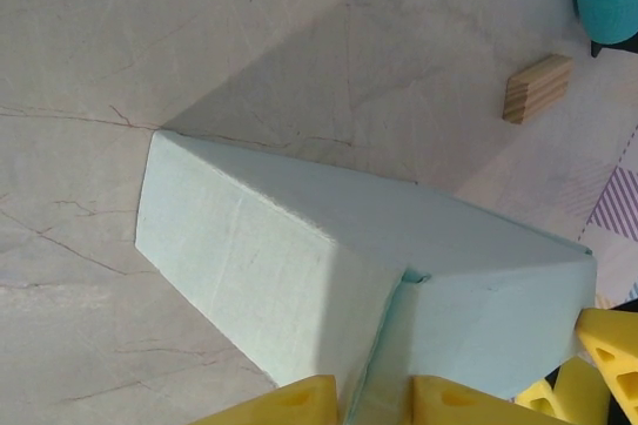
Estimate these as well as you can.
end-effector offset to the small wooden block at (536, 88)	Right 106 millimetres / up 23 millimetres / forward 232 millimetres
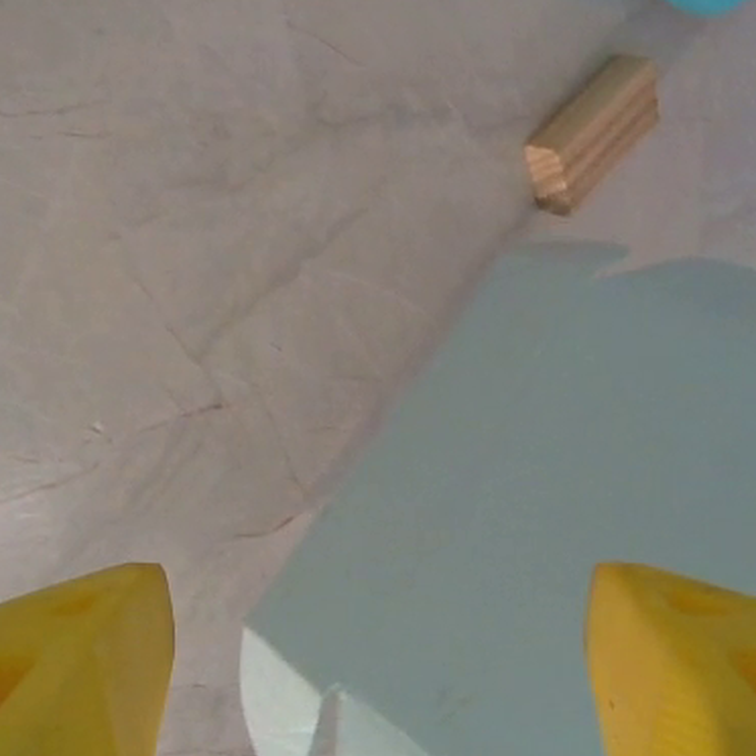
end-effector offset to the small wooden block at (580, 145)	Right 71 millimetres / up 2 millimetres / forward 201 millimetres
